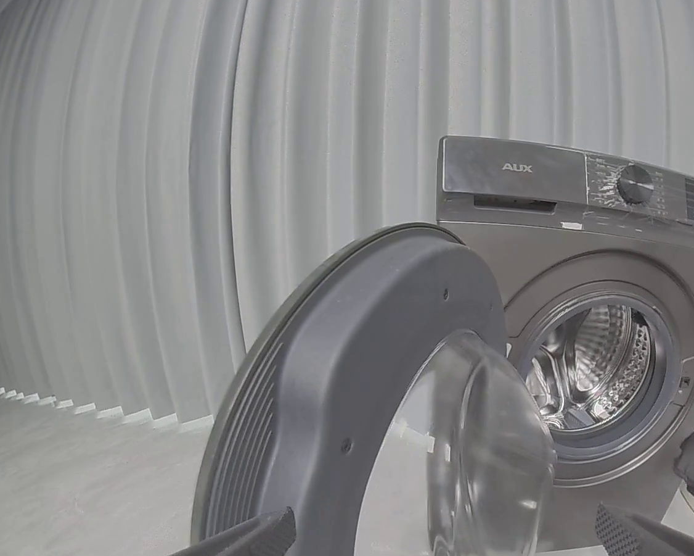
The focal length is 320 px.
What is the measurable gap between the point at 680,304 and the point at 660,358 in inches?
4.25

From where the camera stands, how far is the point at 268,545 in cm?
7.6

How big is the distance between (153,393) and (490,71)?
1705 mm

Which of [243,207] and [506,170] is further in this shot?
[243,207]

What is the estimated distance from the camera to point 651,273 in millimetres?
368

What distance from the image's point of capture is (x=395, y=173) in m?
0.971

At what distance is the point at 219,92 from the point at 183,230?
45.7 cm

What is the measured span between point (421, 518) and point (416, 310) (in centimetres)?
13.6

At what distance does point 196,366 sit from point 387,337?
122.0cm

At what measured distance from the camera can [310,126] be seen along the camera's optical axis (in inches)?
38.79

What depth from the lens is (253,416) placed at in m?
0.132

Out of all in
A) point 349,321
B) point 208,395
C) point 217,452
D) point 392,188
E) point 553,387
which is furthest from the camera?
point 208,395

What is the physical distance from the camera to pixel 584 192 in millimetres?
379

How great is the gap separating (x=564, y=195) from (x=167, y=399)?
153.8 cm

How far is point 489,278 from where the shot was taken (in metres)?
0.303

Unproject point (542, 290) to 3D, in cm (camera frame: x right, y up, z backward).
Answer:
(29.0, -0.9, -42.7)

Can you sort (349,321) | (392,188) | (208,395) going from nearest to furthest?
1. (349,321)
2. (392,188)
3. (208,395)

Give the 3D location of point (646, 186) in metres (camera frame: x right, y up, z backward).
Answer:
(0.419, 0.165, -0.341)

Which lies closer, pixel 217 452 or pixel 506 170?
pixel 217 452

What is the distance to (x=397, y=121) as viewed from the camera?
948mm

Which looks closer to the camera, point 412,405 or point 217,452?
point 217,452

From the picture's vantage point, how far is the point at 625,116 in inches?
30.17

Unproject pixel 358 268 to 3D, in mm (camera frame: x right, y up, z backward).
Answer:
(6, 5, -179)
